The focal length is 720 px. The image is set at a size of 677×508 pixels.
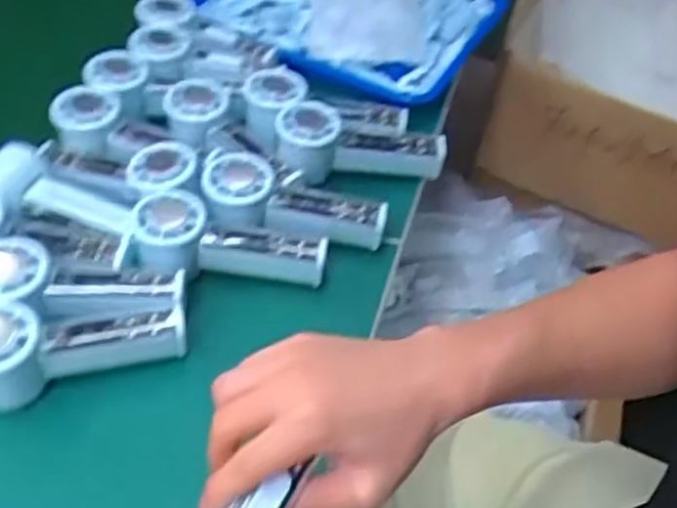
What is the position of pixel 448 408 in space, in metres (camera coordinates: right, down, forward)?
(0.059, 0.082, 0.384)

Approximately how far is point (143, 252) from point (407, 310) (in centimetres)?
43.1

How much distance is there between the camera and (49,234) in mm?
586

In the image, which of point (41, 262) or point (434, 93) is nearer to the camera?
point (41, 262)

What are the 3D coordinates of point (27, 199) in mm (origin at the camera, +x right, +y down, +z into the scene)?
(-254, -44, 596)

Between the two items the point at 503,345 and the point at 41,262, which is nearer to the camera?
the point at 503,345

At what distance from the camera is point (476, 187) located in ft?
3.114

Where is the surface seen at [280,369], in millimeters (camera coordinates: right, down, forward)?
(-31, 62, 385)

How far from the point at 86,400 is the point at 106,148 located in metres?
0.218

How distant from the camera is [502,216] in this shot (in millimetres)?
944

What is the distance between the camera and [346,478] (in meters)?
0.371

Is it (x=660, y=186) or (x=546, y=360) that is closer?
(x=546, y=360)

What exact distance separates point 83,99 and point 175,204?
15.5cm

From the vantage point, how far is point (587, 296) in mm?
460

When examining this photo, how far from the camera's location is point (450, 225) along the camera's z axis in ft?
3.042

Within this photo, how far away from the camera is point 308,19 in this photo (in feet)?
2.634

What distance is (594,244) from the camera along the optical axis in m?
1.017

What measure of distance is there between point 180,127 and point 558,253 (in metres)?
0.575

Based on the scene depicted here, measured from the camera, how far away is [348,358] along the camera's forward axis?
0.388 meters

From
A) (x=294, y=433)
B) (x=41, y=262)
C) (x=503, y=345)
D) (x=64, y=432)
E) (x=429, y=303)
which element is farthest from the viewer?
(x=429, y=303)

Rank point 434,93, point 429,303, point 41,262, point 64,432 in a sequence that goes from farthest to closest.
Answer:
point 429,303, point 434,93, point 64,432, point 41,262

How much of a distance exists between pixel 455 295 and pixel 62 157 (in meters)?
0.526

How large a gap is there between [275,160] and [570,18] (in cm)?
69.2
